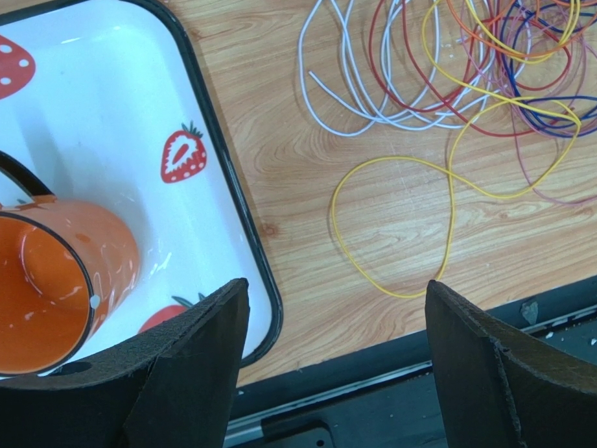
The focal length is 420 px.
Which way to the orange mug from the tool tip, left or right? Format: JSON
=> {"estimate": "left"}
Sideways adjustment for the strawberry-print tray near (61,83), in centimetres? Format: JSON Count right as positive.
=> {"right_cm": -18.3}
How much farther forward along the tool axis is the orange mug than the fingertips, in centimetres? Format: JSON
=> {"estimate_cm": 8.4}
